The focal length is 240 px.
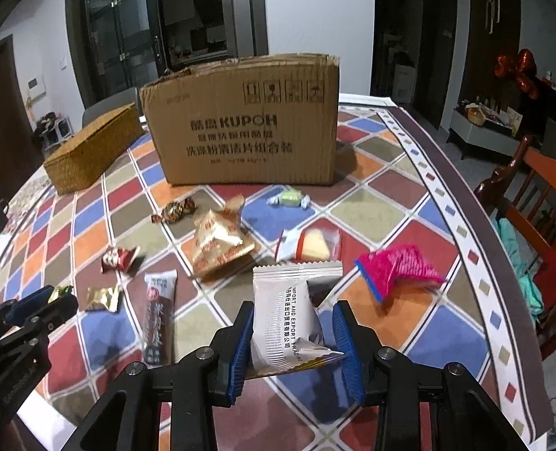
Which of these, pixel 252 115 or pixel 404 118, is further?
pixel 404 118

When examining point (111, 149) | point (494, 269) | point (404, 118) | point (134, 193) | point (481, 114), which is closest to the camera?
point (494, 269)

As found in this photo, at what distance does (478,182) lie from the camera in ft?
4.754

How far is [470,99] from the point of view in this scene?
5.091ft

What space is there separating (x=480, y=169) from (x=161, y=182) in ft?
7.814

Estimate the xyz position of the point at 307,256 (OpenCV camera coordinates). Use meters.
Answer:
(0.026, 0.027, 0.210)

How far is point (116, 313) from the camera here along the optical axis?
0.189m

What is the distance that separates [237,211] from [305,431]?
0.627 feet

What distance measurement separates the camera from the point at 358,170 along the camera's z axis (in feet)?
1.030

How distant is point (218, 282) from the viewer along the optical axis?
209mm

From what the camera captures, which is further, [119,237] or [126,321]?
[119,237]

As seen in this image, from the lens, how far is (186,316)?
186 mm

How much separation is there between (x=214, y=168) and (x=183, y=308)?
175mm

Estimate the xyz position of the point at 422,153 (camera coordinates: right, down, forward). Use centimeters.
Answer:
(24.0, -12.5, 34.5)

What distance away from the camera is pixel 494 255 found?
0.625ft

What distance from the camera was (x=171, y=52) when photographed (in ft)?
9.271

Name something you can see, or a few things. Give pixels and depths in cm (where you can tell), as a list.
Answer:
- dark bar [158, 317]: 17.1 cm
- wooden chair [544, 190]
- white snack packet [287, 317]: 9.2 cm
- beige bag [218, 242]: 20.1 cm
- pink wrapper [398, 271]: 16.6 cm

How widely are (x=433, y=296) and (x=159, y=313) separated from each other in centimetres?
23.3
